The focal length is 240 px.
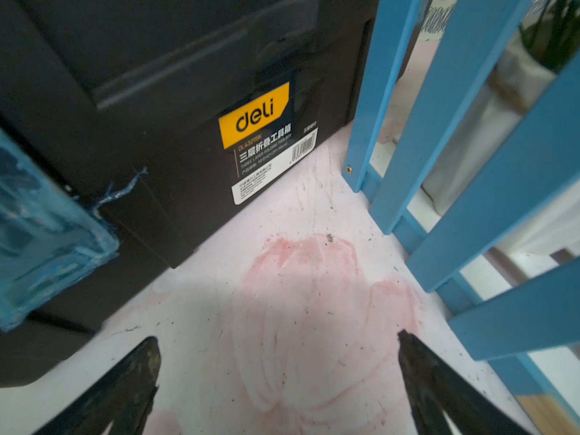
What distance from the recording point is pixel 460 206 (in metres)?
0.11

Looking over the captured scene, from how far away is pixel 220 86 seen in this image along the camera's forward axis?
9.8cm

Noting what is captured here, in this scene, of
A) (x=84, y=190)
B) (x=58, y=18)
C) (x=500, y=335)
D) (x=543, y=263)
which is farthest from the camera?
(x=543, y=263)

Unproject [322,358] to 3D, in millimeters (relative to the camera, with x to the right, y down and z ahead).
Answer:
(17, 71, 133)

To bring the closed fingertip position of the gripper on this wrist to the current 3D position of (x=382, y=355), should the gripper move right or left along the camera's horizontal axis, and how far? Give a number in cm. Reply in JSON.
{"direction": "right", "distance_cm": 5.3}

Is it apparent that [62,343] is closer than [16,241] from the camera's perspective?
No

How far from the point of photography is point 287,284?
0.506 feet

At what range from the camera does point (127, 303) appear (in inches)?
5.92

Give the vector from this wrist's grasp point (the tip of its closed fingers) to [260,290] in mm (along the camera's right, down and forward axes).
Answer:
(-15, -6, 56)

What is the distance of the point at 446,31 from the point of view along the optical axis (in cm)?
8.9

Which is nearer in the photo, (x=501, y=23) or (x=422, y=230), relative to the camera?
(x=501, y=23)

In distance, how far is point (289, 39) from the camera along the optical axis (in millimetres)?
112

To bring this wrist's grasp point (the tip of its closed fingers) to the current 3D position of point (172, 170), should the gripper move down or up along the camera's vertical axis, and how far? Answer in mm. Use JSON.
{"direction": "up", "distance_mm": 68}

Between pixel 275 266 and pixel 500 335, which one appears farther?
pixel 275 266

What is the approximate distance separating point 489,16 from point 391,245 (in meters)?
0.12

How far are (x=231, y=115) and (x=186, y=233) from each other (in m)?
0.07

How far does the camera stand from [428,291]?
0.15 m

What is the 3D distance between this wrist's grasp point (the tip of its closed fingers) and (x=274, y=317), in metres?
0.05

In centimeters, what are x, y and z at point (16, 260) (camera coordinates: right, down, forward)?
(-8.6, 1.3, 7.3)

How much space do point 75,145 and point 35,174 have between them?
0.043ft

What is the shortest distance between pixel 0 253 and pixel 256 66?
0.11 m

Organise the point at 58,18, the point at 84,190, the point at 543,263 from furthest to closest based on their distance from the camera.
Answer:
the point at 543,263 → the point at 84,190 → the point at 58,18

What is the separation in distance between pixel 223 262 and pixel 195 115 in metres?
0.10

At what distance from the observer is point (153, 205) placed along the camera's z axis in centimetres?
11.0

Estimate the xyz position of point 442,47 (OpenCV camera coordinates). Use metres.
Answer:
(0.057, -0.059, 0.092)

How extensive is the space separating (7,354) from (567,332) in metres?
0.22

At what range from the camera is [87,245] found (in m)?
0.09
